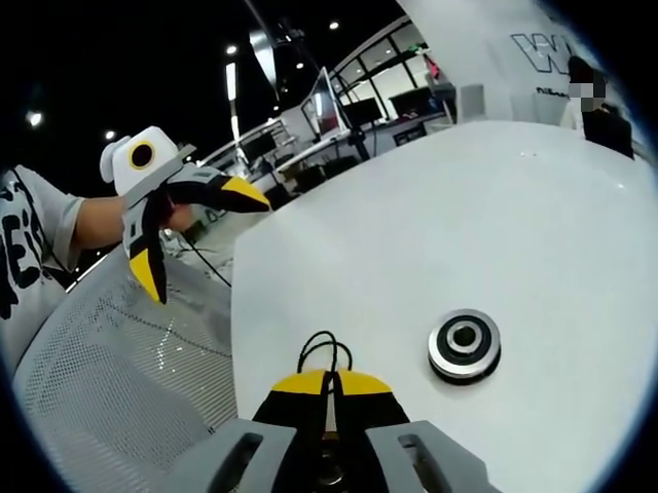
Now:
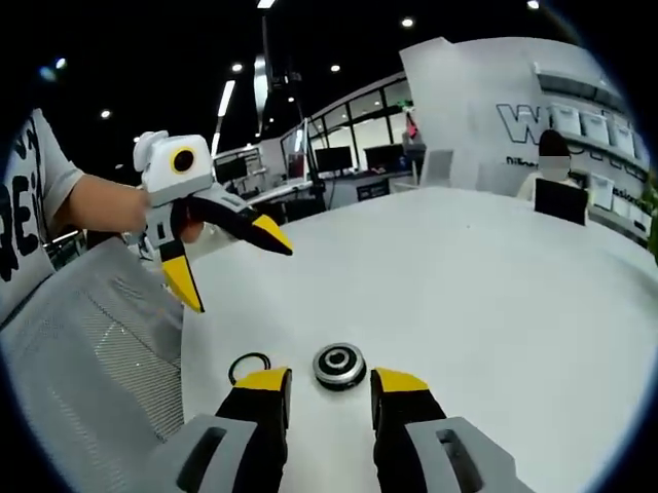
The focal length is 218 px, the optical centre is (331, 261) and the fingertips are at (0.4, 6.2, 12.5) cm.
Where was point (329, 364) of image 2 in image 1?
[453, 344]
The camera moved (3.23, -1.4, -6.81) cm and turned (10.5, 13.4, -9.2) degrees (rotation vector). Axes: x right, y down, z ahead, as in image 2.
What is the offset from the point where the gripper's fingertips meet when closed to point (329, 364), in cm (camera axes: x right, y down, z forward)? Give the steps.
Same point in image 1: (453, 344)
Lens distortion: too large to triangulate
Depth by eye ≈ 15.9 cm
Right of the camera ≈ -0.1 cm
Down from the camera ≈ 8.1 cm
Offset = (right, down, depth) − fingertips = (-0.1, 8.1, 15.9) − (0.4, 6.2, 12.5) = (-0.5, 1.9, 3.4) cm
Would the fingertips close on that exact spot? no
